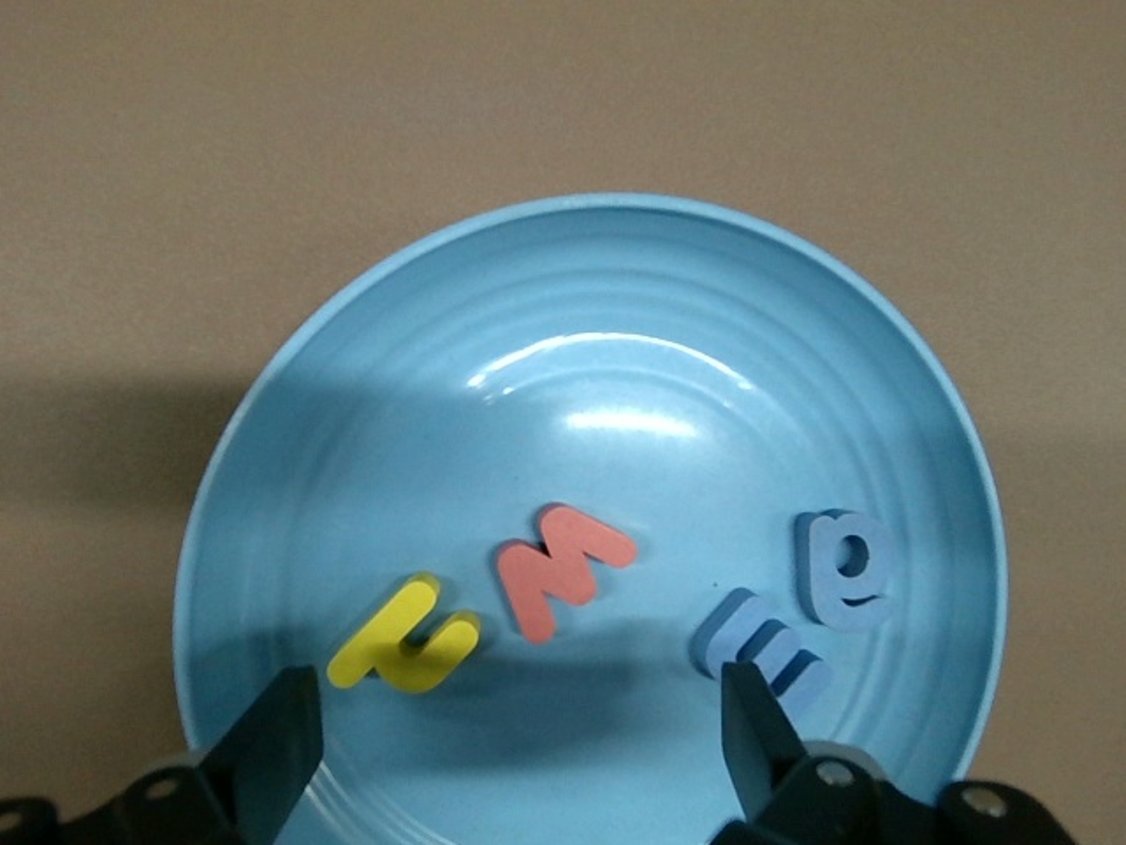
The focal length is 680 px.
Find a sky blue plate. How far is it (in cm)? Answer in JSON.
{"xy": [658, 365], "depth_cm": 17.5}
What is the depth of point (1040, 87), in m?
0.195
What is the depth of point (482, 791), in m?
0.174
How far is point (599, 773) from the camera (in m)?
0.179
